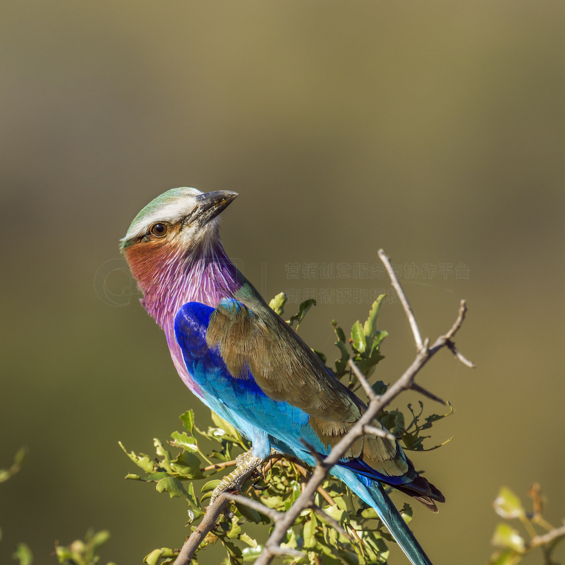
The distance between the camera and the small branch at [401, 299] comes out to 16in.
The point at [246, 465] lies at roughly 24in from the camera.
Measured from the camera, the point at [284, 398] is 24in away.
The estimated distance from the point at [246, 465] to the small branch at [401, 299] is 9in.
